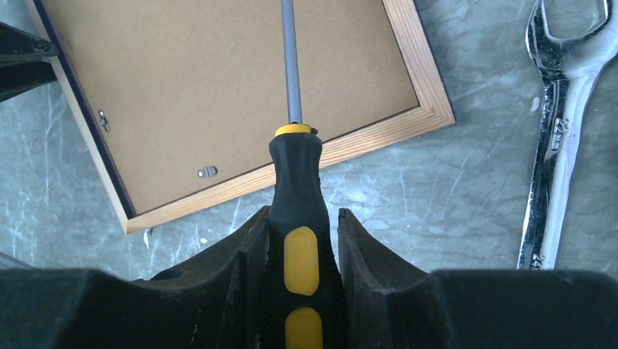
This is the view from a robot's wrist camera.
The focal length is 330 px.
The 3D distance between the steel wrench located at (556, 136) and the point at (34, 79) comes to 0.46 metres.
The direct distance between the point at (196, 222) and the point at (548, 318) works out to 0.33 metres.
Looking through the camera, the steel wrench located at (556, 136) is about 0.17 metres away.
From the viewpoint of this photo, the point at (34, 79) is 0.35 metres away.
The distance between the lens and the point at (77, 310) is 0.03 metres.
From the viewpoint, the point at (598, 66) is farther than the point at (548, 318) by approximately 0.13 metres.
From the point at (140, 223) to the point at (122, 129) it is 0.10 metres.
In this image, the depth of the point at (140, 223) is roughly 0.34 metres.
